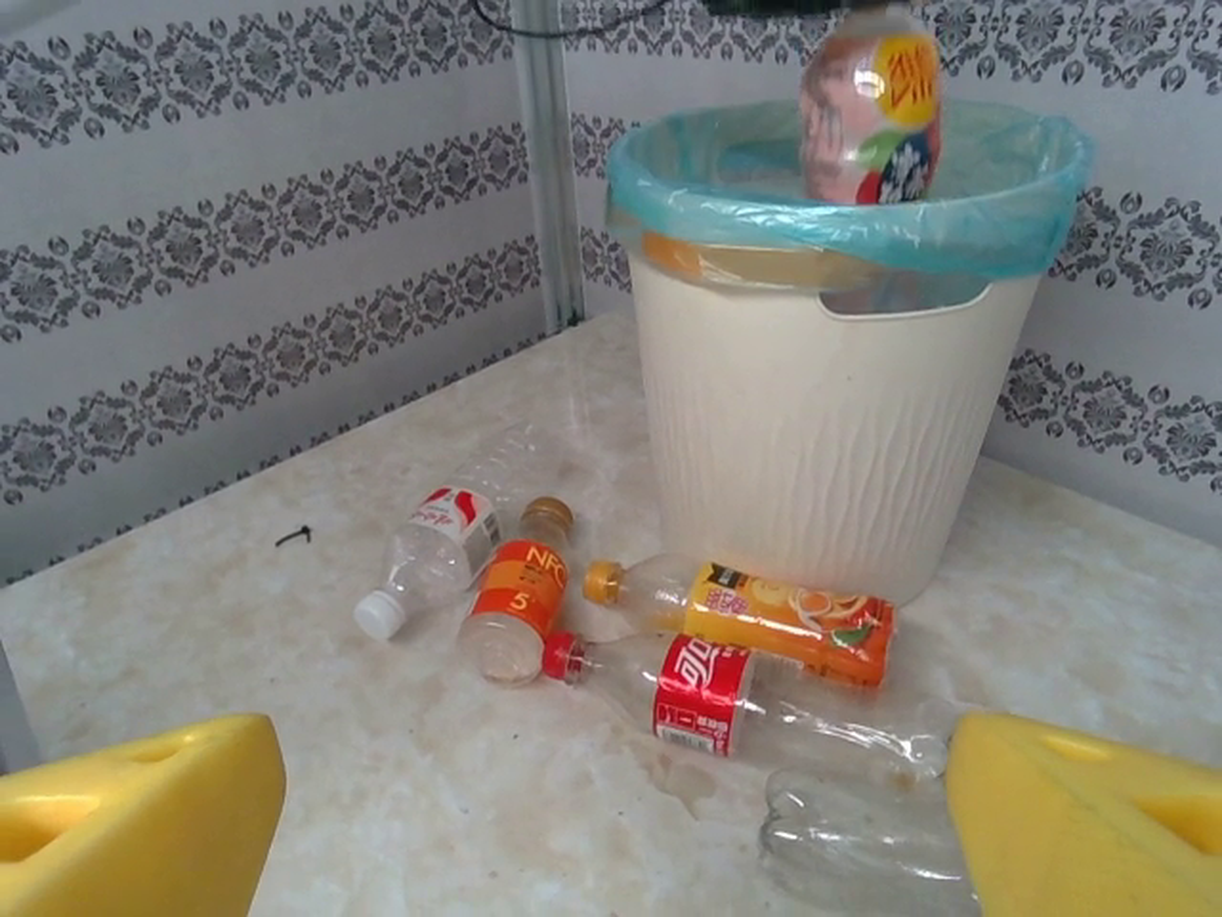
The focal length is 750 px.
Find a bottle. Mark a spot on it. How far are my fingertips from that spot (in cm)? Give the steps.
Where the fingertips would meet: at (616, 750), depth ≈ 9.3 cm
Bottle: at (837, 635), depth ≈ 44.8 cm
Forward = object depth - fingertip depth = 44.8 - 9.3 = 35.5 cm
Right of the fingertips ≈ 13.4 cm
Down from the fingertips ≈ 6.5 cm
Straight-line distance = √(forward² + right² + down²) = √(35.5² + 13.4² + 6.5²) = 38.5 cm
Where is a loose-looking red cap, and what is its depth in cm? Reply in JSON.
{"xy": [558, 650], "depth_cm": 47.2}
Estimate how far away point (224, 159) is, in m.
0.67
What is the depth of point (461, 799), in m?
0.44
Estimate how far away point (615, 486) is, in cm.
67.7
